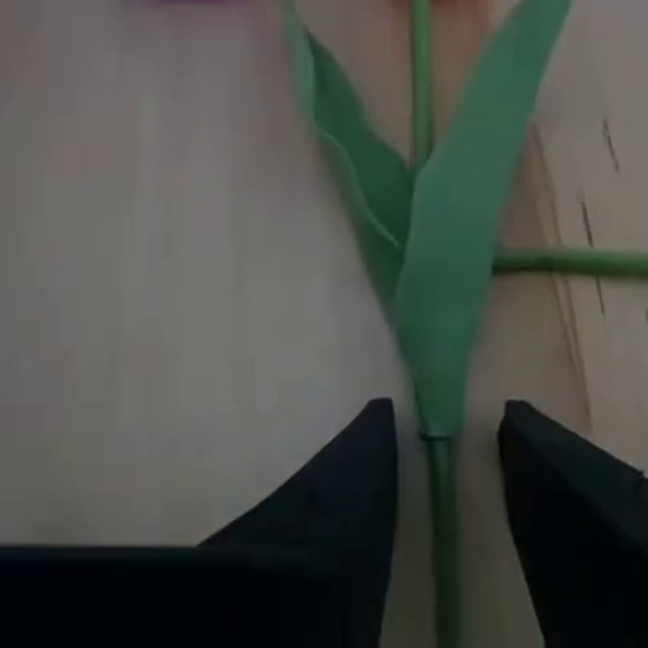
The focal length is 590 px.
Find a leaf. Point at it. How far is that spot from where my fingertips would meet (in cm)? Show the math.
Where the fingertips would meet: pixel (454, 427), depth ≈ 10.9 cm
Leaf: pixel (470, 170), depth ≈ 12.4 cm
Ahead = object depth - fingertip depth = 12.4 - 10.9 = 1.5 cm
Right of the fingertips ≈ 0.5 cm
Down from the fingertips ≈ -5.2 cm
Total distance = sqrt(ahead^2 + right^2 + down^2) = sqrt(1.5^2 + 0.5^2 + (-5.2)^2) = 5.4 cm
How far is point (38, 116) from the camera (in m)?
0.13
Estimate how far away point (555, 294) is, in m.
0.12
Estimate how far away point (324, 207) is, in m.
0.12
